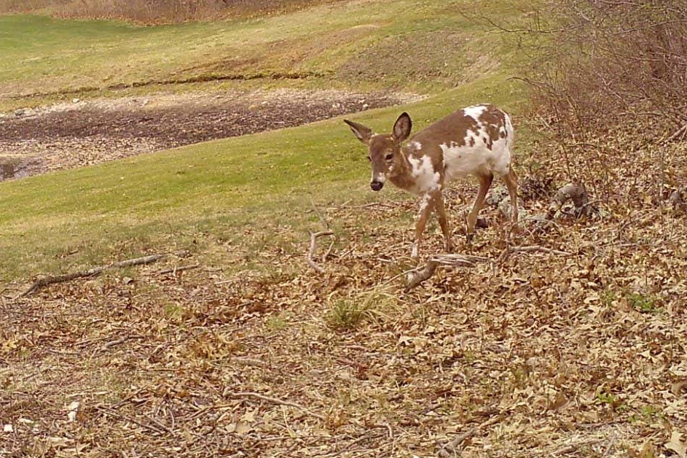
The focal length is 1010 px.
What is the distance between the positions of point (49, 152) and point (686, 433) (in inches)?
996

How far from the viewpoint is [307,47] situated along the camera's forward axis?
122ft

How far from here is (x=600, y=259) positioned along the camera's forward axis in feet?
29.1

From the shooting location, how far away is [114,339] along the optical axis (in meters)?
9.05

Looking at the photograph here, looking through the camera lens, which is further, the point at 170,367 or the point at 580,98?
the point at 580,98

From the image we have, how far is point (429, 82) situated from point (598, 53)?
46.4 ft

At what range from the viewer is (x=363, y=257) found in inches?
423

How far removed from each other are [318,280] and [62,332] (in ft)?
8.14

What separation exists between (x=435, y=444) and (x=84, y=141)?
24663 mm

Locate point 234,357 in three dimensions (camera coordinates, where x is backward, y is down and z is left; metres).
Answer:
(-8.06, 1.03, 0.87)

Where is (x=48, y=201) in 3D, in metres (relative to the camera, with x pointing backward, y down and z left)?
(-18.86, -0.51, 5.49)

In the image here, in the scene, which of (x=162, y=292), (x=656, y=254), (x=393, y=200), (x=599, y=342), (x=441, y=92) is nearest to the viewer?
(x=599, y=342)

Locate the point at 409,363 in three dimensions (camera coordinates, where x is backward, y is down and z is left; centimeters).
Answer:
(-744, 99, -48)

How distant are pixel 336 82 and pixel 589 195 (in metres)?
21.9

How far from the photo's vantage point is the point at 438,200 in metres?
10.1

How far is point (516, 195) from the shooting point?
10.9 m

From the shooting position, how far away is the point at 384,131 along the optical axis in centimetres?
1990

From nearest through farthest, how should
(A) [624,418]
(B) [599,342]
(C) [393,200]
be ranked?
(A) [624,418] < (B) [599,342] < (C) [393,200]

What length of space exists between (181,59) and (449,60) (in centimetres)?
1315

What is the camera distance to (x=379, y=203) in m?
13.8

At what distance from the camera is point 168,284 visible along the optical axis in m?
11.1

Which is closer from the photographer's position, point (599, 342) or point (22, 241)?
point (599, 342)

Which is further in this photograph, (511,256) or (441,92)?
(441,92)
